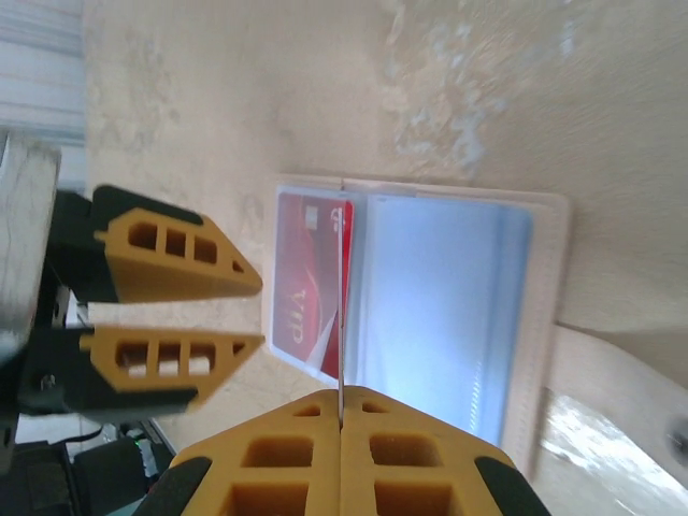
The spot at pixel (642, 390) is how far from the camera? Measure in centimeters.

About 12 cm

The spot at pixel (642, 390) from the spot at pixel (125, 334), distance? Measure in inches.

About 6 in

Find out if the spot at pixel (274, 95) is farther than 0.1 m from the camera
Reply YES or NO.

YES

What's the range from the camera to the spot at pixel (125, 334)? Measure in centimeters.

About 13 cm

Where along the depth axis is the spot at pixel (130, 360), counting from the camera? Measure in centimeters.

About 14 cm

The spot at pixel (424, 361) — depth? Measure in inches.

About 7 in

